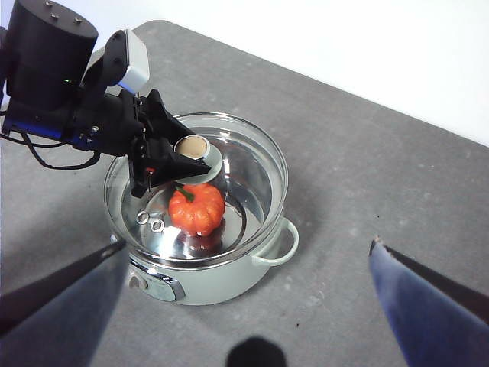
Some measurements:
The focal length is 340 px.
Gripper shoves the pumpkin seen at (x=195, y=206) sideways, camera view: which way does it go, left or right?
A) right
B) left
B) left
Suppose someone nudged the pumpkin closer to the gripper. In the camera's view, would it shift right or left?
A) left
B) right
B) right
